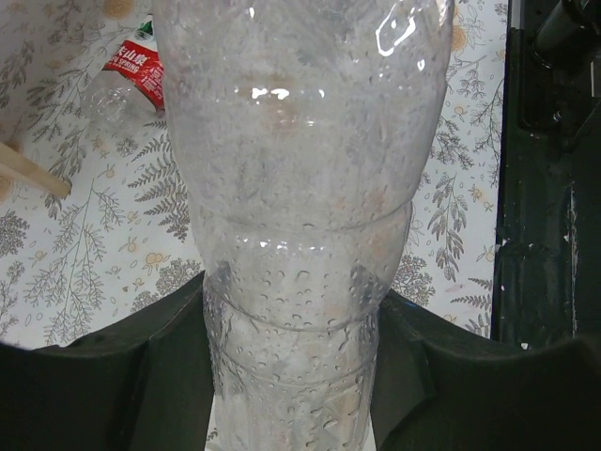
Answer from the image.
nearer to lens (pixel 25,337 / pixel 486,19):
pixel 25,337
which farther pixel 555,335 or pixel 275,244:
pixel 555,335
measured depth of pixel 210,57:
6.8 cm
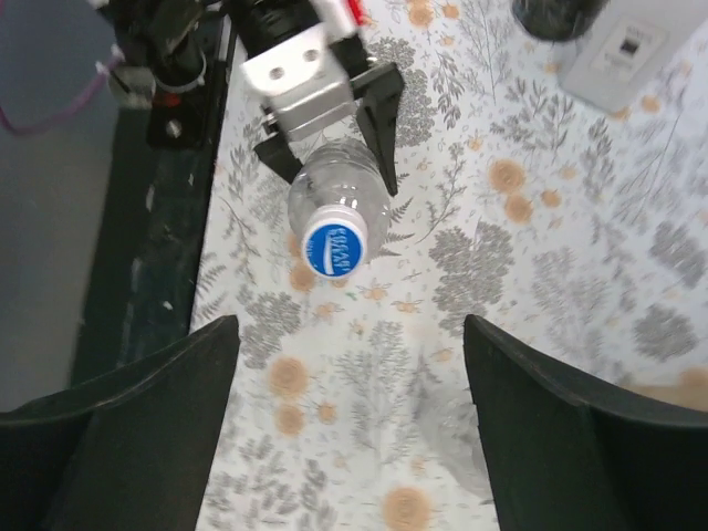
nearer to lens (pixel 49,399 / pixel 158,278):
pixel 49,399
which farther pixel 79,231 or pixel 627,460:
pixel 79,231
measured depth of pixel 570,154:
49.4 cm
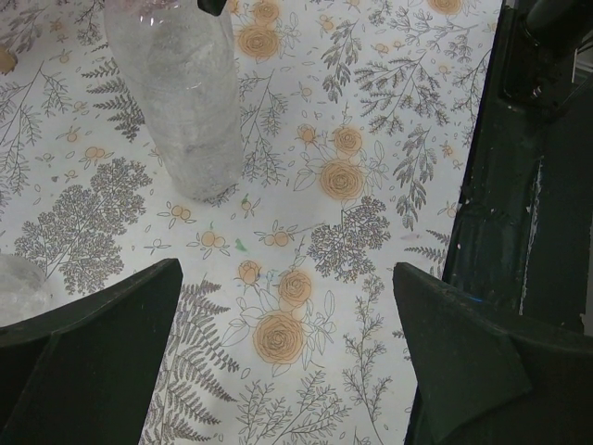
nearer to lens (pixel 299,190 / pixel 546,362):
pixel 546,362
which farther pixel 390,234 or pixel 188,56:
pixel 390,234
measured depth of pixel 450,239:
32.0 cm
